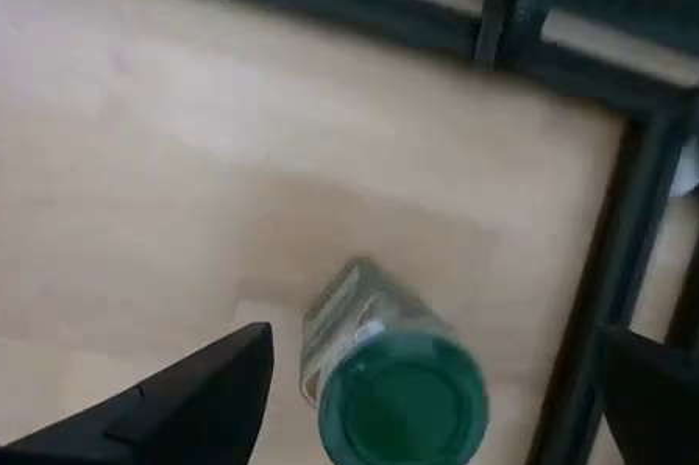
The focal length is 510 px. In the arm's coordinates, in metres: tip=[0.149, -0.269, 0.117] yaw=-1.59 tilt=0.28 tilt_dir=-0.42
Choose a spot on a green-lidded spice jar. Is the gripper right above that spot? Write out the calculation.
Green-lidded spice jar: pixel (390, 379)
Where the gripper would land: (417, 320)
Gap right in the image: about -0.007 m
Gap up in the image: about -0.013 m
Image right, in the arm's axes = (cos(yaw), sin(yaw)) = (cos(-1.59), sin(-1.59)) = (-0.019, -1.000)
Image up, in the arm's axes = (-sin(yaw), cos(yaw)) = (1.000, -0.019)
Move = gap right * image right + gap up * image up = -0.007 * (-0.019, -1.000) + (-0.013) * (1.000, -0.019) = (-0.013, 0.007) m
New position = tip + move = (0.149, -0.269) + (-0.013, 0.007) = (0.136, -0.262) m
Distance to move = sqrt((-0.013)^2 + 0.007^2) = 0.015 m
Lined up (within 0.02 m)? 0.015 < 0.02, so yes
